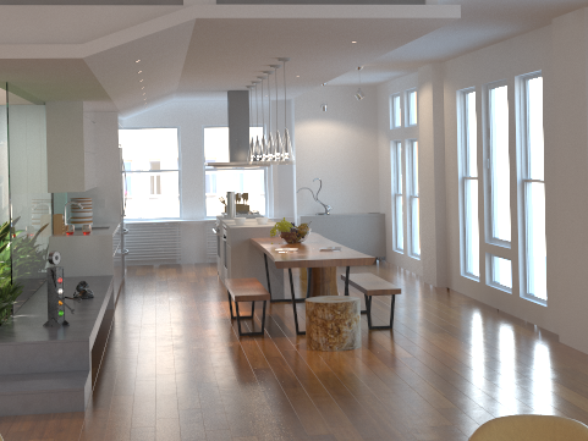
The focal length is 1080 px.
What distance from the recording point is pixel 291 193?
17167 millimetres

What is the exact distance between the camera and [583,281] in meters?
8.47

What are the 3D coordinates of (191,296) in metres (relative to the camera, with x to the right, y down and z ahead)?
(-1.20, 0.89, 12.90)

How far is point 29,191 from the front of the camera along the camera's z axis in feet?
33.6

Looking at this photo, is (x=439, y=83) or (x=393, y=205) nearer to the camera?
(x=439, y=83)

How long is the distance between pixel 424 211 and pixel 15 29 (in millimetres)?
7365

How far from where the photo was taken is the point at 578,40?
8.35 m

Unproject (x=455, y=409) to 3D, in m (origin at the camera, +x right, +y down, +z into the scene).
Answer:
(1.00, 1.17, 6.76)

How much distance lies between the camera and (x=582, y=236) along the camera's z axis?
8.45m

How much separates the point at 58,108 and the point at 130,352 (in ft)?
12.0

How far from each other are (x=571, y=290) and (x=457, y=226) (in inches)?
150

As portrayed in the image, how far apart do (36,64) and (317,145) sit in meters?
9.56

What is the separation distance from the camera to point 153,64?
9.28m

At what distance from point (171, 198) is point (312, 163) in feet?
7.54

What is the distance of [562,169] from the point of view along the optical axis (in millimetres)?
8803

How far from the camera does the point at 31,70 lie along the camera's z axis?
786cm

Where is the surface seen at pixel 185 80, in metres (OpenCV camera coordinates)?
(-1.25, -1.62, 12.45)

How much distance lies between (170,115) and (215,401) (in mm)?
10225

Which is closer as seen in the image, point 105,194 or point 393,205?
point 105,194

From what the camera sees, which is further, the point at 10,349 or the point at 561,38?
the point at 561,38

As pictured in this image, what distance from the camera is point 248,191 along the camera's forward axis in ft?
56.7

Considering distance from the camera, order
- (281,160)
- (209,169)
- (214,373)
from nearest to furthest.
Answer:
(214,373) → (281,160) → (209,169)

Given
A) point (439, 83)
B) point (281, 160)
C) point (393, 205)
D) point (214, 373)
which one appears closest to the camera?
point (214, 373)
